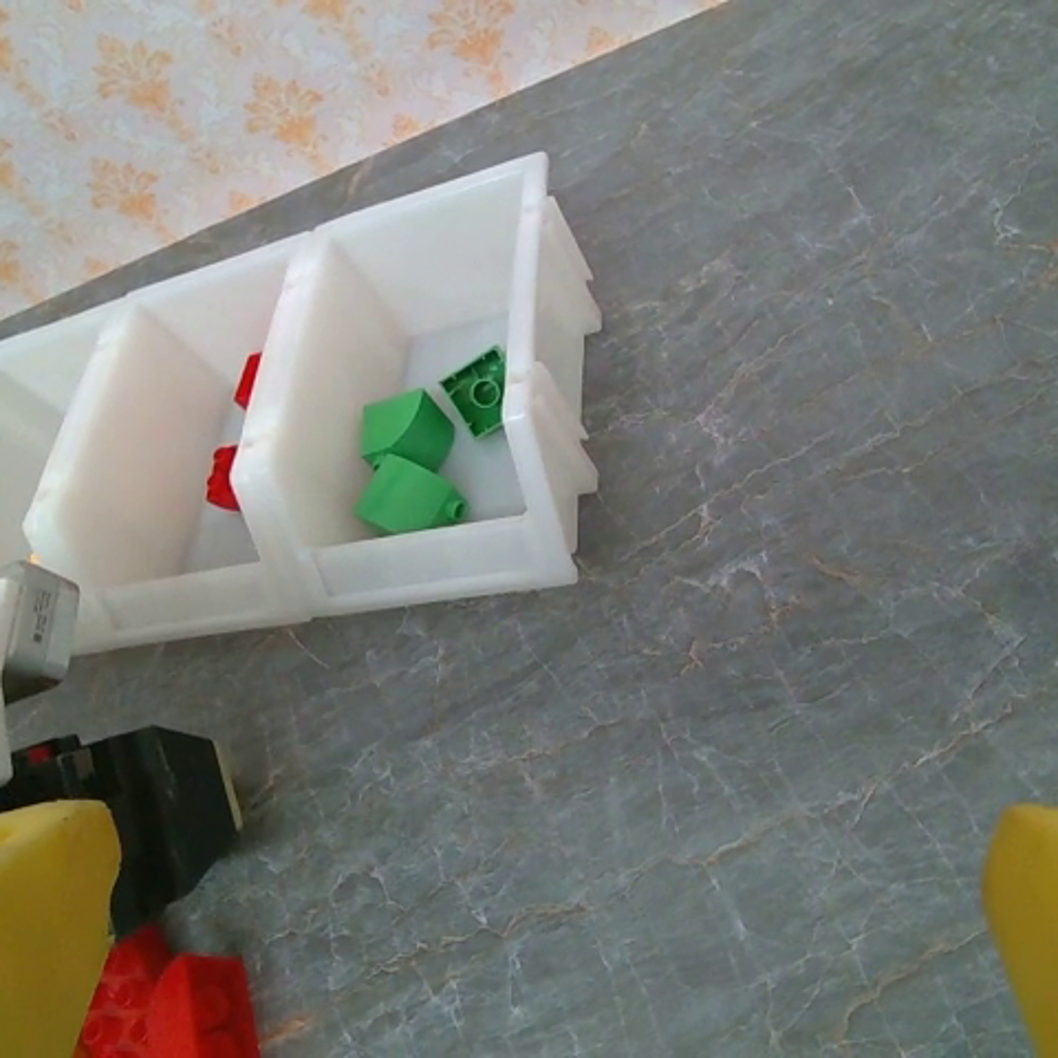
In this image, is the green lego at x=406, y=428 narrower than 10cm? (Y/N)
Y
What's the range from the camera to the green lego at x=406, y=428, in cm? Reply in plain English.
From the viewpoint of this photo, the green lego at x=406, y=428 is 38.1cm away.
